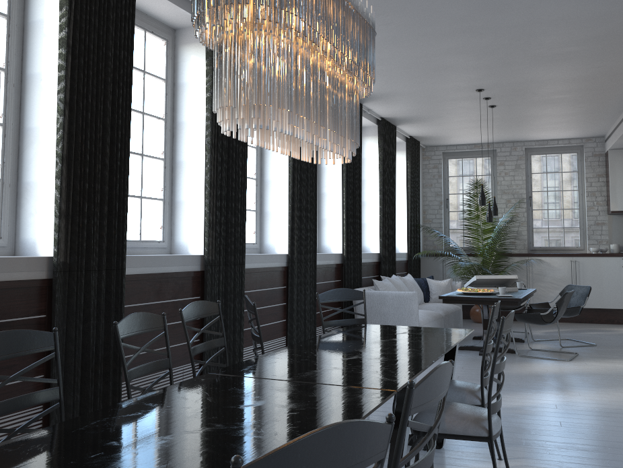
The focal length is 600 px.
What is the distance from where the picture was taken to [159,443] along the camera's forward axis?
175cm

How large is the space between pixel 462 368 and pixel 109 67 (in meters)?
4.59

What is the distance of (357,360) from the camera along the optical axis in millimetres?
3024

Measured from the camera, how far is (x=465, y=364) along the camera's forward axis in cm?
660

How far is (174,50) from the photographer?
17.1 ft

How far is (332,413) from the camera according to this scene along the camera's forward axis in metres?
2.06

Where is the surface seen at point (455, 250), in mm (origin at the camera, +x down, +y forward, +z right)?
(293, 10451, 2534)

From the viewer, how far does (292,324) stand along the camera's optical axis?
6370 mm

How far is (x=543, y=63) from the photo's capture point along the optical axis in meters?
6.47

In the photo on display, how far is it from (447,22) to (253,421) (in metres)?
4.42

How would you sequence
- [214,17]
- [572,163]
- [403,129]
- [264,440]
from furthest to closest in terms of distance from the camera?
1. [572,163]
2. [403,129]
3. [214,17]
4. [264,440]

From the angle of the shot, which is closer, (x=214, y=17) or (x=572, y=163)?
(x=214, y=17)

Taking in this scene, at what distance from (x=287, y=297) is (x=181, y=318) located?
3.10 metres

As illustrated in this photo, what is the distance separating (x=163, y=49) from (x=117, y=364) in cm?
269

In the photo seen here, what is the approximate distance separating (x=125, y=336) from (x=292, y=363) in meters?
0.80

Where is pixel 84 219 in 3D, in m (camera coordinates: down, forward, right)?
(-0.09, 3.73, -1.41)

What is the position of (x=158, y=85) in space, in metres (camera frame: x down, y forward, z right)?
(-1.26, 5.05, -1.30)

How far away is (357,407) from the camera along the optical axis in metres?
2.12

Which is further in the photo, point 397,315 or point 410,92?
point 410,92

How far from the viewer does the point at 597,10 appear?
5005 millimetres

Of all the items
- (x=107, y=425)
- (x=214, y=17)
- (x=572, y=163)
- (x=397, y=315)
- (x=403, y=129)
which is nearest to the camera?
(x=107, y=425)

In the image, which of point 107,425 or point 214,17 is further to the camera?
point 214,17

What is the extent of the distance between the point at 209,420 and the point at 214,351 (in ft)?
10.4
